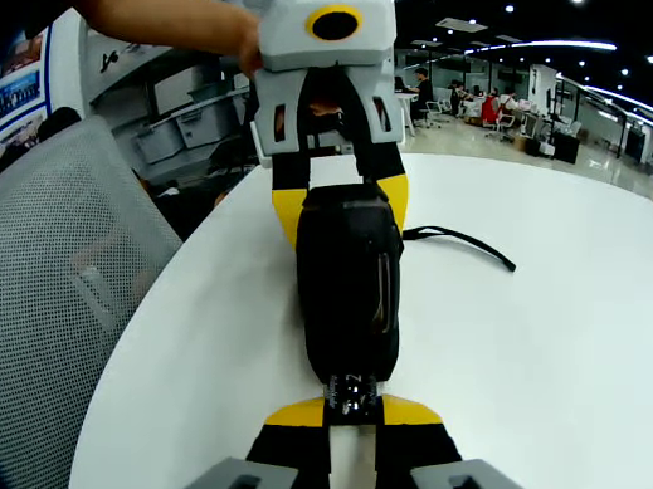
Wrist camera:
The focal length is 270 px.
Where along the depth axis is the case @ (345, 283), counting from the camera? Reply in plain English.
The picture puts the case @ (345, 283) at a depth of 4.0 in.
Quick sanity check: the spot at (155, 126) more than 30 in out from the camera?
yes
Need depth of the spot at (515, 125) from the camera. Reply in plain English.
The estimated depth of the spot at (515, 125) from the camera is 136.1 in.
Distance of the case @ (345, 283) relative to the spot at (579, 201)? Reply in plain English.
Measured point to point, the spot at (579, 201) and the case @ (345, 283) are 18.1 in apart.
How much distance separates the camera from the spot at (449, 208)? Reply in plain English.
Relative to the camera, the spot at (449, 208) sits at a depth of 11.0 in.
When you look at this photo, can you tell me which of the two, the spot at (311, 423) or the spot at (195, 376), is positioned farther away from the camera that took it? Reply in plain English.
Of the pair the spot at (311, 423) and the spot at (195, 376), the one farther out is the spot at (195, 376).
